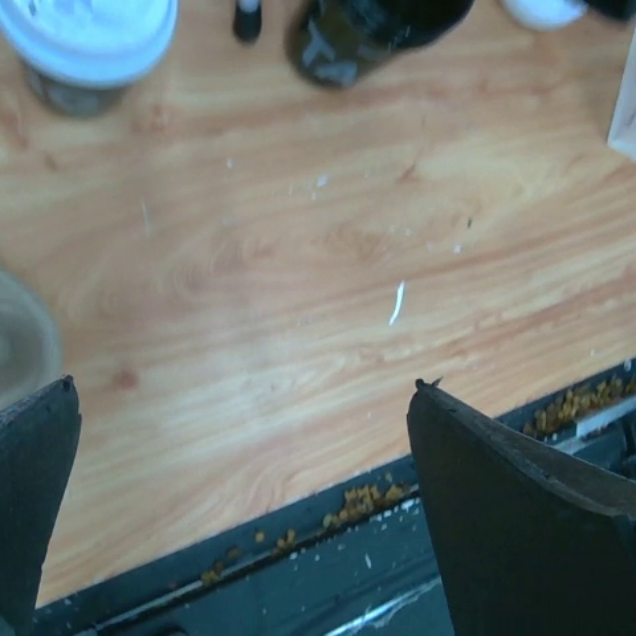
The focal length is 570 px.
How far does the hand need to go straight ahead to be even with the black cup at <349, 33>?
Roughly 260mm ahead of the tips.

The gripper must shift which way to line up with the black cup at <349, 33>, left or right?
From what I can see, right.

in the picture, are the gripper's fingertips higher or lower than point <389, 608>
In the picture, the gripper's fingertips appear higher than point <389, 608>.

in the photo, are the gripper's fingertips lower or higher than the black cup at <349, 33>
In the photo, the gripper's fingertips appear lower than the black cup at <349, 33>.

